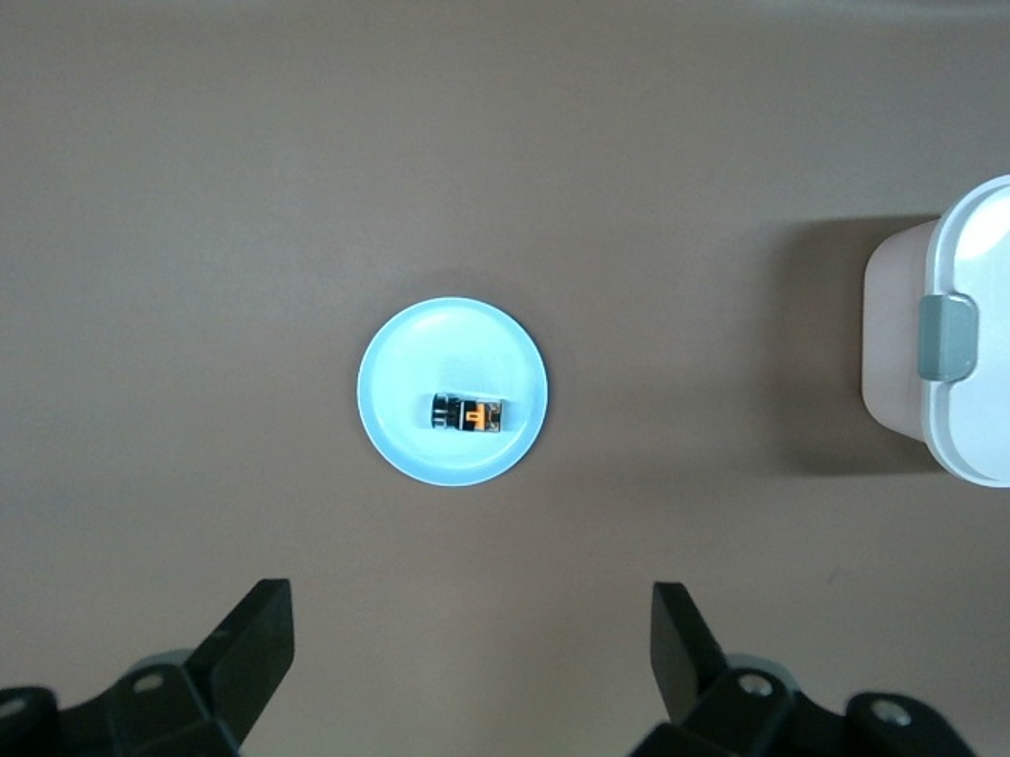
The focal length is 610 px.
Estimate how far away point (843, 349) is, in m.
0.611
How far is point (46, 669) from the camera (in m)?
0.644
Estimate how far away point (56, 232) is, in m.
0.598
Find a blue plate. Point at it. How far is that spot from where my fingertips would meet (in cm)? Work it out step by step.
Where the fingertips would meet: pixel (471, 616), depth ≈ 16.4 cm
Blue plate: pixel (450, 346), depth ≈ 60.6 cm
Ahead = object depth − fingertip depth = 60.6 − 16.4 = 44.2 cm
Right of the fingertips ≈ -4.8 cm
Down from the fingertips ≈ -10.1 cm
Total distance = √(ahead² + right² + down²) = √(44.2² + (-4.8)² + (-10.1)²) = 45.6 cm
